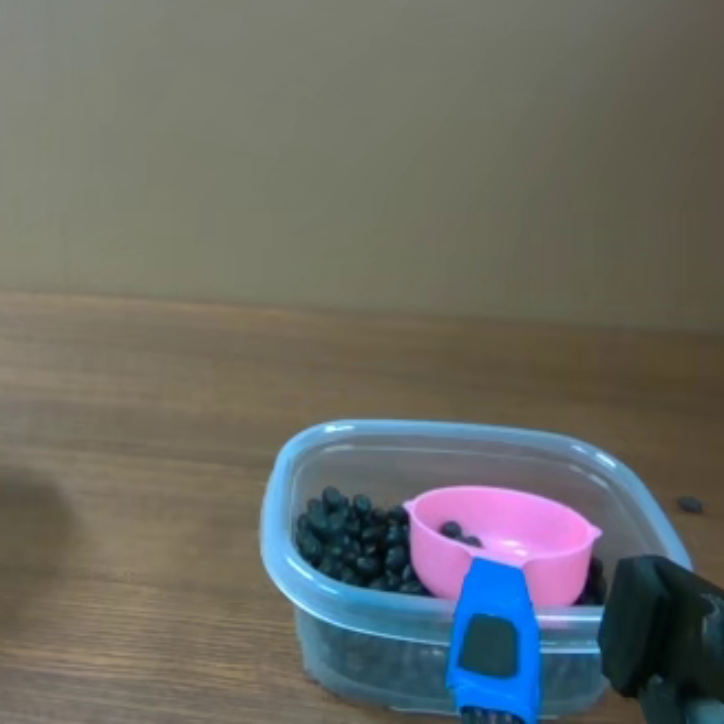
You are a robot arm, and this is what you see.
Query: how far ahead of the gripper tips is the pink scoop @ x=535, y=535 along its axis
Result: 0.181 metres.
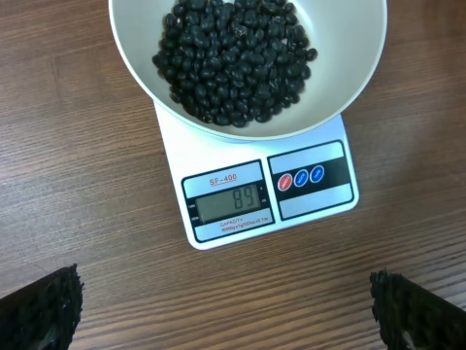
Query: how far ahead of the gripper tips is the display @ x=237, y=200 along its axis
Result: 0.155 metres.
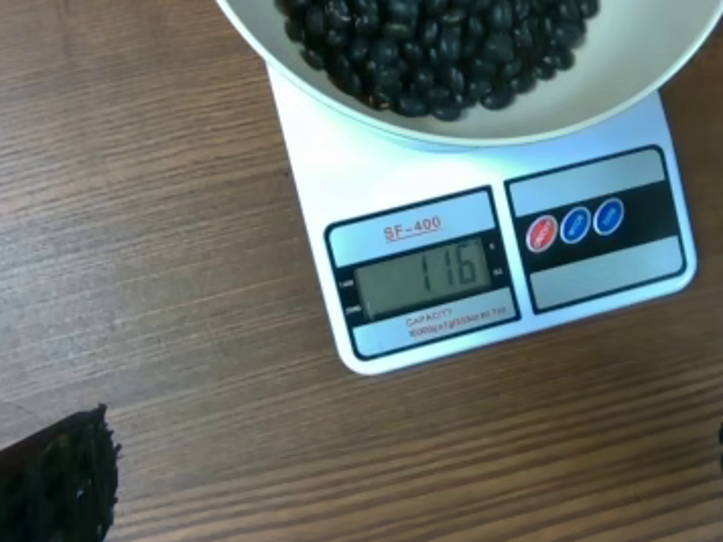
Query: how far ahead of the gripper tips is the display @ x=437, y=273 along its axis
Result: 0.155 metres.
